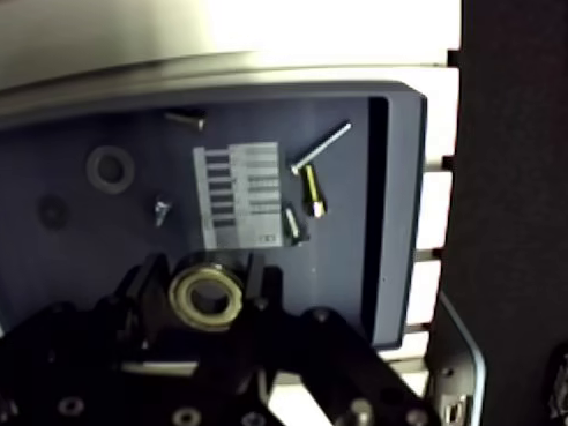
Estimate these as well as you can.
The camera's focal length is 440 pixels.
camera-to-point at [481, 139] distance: 44 inches
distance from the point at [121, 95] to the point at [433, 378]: 9 inches
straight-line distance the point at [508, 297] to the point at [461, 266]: 11 inches
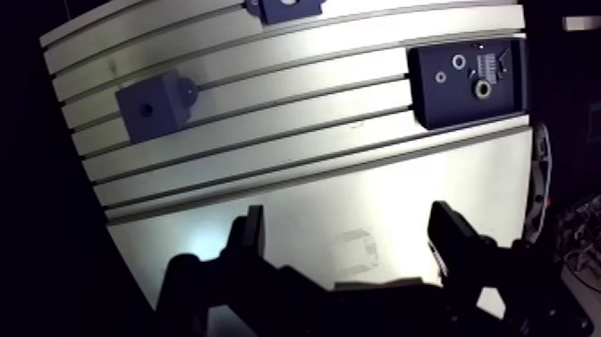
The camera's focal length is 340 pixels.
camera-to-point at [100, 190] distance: 21 inches
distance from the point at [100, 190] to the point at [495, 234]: 30 inches
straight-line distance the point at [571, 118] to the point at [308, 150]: 75 inches
